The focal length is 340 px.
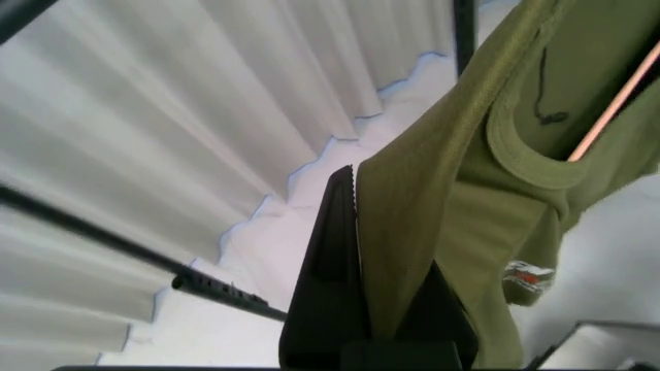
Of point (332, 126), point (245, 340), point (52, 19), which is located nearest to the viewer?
point (52, 19)

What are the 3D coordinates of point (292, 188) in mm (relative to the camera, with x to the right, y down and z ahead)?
(-153, 6, 1516)

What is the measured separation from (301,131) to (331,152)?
0.201m

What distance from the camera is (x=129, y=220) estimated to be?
1112mm

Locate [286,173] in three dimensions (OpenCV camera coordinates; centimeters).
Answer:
(-18.0, -5.9, 151.1)

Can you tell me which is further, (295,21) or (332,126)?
(332,126)

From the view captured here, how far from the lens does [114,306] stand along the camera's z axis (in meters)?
1.306

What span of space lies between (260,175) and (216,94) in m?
0.375

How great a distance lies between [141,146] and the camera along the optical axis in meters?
1.056

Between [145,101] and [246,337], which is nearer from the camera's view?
[145,101]

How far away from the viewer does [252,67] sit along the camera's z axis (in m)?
1.104

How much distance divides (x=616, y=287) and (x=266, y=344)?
43.14 inches

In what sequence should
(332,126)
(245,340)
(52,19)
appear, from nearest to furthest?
(52,19) → (245,340) → (332,126)

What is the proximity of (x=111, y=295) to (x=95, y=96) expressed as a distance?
0.810 m

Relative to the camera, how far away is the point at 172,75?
3.204 ft

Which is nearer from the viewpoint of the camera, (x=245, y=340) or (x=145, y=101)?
(x=145, y=101)

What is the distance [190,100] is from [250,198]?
1.779ft

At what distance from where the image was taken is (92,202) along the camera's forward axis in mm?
1006

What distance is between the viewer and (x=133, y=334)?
4.695ft

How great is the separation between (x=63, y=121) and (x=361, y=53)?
97.3cm

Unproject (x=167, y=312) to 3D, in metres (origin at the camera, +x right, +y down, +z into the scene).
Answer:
(-0.679, 0.540, 1.426)

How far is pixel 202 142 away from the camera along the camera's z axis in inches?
46.51

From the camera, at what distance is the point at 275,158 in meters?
1.425
